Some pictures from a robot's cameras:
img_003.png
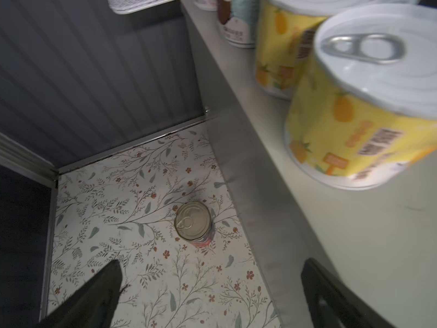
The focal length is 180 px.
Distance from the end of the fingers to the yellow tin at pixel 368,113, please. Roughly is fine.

4 inches

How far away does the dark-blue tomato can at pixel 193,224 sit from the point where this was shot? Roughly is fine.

14 inches

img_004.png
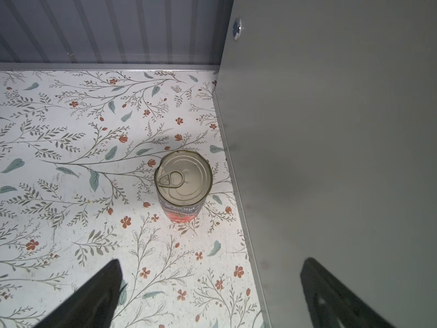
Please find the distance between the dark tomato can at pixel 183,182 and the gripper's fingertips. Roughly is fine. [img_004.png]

6 inches

